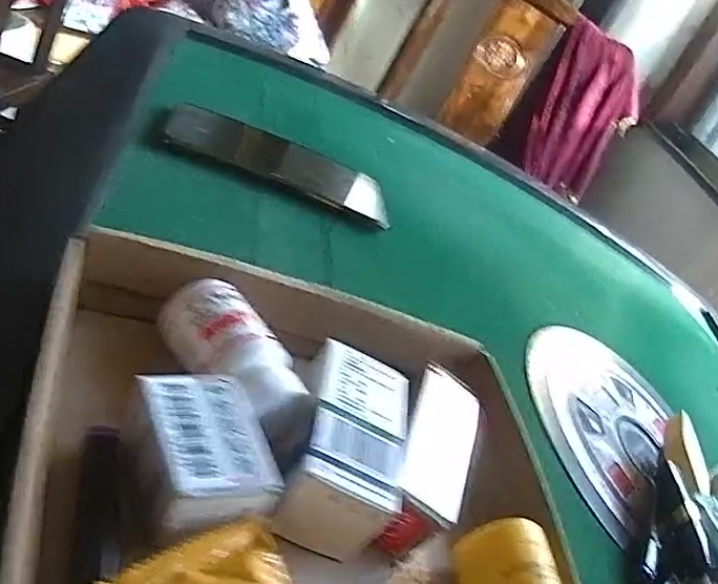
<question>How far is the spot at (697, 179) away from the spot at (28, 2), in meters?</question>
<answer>2.050 m.</answer>
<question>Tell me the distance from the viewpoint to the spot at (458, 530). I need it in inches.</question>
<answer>10.1 in.</answer>
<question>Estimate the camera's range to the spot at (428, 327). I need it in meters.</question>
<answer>0.297 m.</answer>
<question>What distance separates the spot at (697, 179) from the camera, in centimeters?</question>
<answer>182.5 cm.</answer>
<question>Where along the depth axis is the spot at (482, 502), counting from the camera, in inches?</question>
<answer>10.7 in.</answer>
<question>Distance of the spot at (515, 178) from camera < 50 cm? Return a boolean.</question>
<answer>False</answer>
